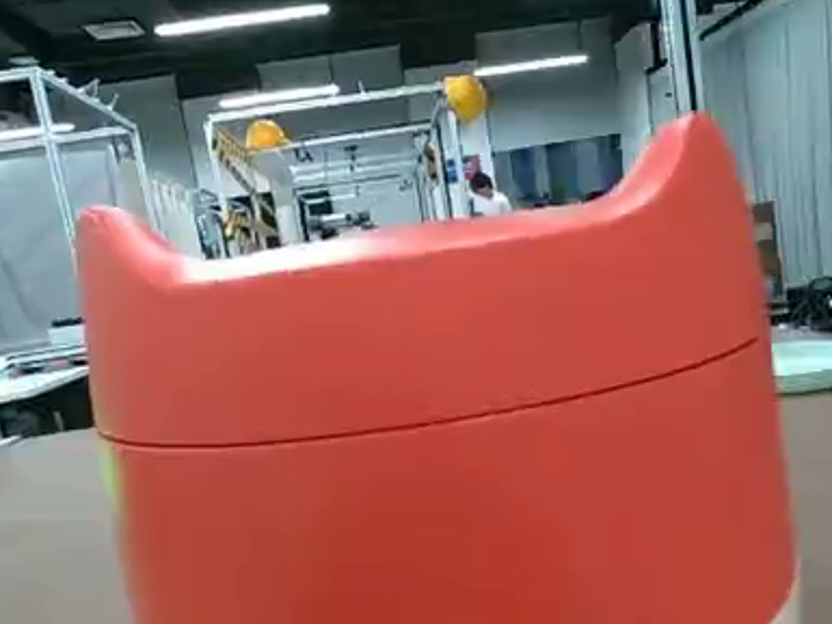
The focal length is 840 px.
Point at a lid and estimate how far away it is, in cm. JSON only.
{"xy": [463, 318], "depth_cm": 14.1}
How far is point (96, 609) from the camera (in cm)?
49.0
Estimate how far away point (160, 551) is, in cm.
16.8
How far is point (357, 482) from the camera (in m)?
0.146
